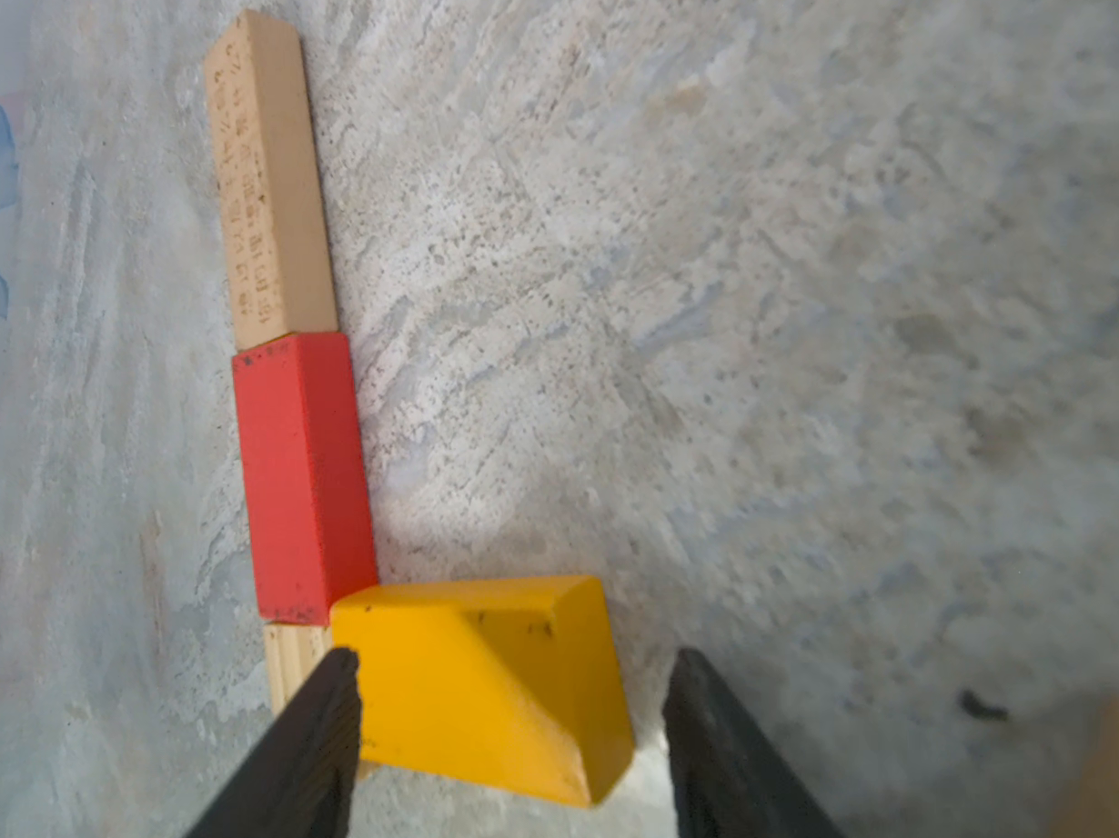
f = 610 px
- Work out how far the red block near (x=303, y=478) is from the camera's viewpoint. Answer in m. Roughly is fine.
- 0.13 metres
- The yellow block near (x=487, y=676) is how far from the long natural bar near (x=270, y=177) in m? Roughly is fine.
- 0.11 metres
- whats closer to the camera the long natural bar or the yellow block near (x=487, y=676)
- The yellow block
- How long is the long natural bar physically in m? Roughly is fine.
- 0.07 metres
